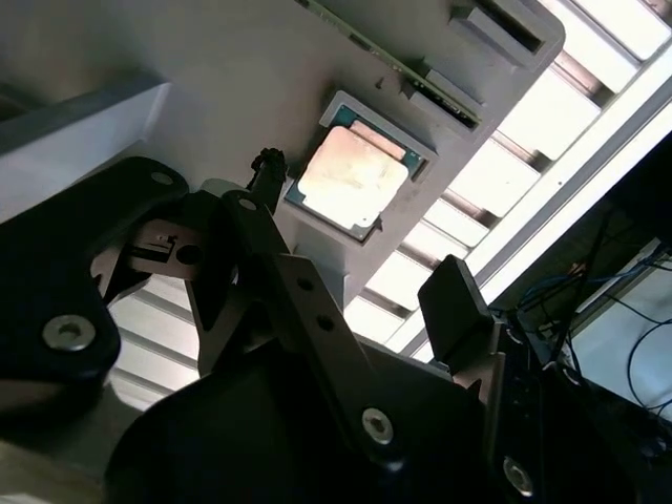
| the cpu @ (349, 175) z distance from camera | 19.8 cm. |
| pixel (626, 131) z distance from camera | 20.6 cm. |
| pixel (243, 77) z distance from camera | 19.1 cm. |
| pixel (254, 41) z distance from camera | 18.3 cm. |
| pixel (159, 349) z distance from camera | 29.2 cm. |
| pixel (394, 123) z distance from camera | 19.8 cm. |
